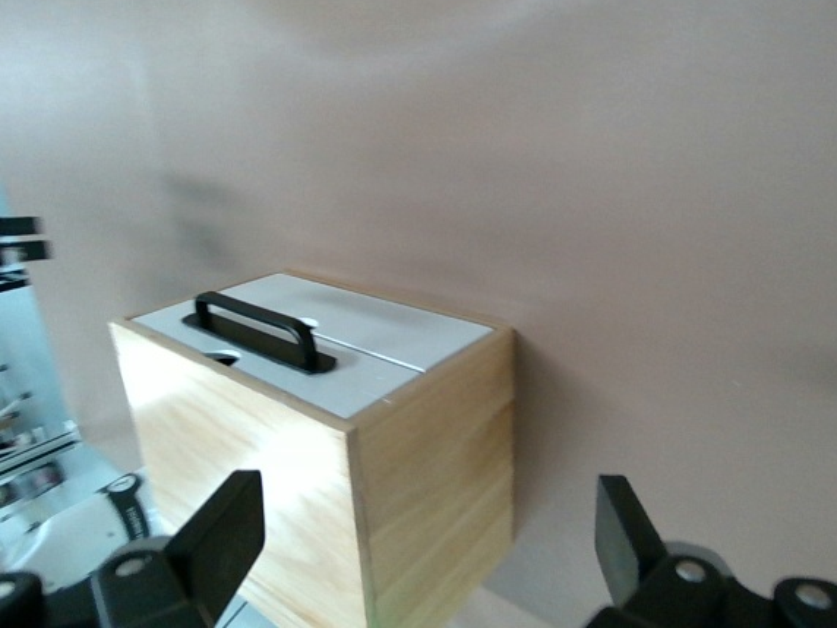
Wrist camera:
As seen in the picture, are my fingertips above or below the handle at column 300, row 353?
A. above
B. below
B
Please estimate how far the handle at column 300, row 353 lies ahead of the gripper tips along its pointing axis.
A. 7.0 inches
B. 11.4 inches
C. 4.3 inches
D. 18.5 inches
B
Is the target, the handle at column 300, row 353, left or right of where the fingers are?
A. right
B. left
B
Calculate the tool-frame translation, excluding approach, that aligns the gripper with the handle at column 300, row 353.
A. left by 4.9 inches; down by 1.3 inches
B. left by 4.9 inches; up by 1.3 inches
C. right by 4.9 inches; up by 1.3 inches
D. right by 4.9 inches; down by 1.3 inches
A
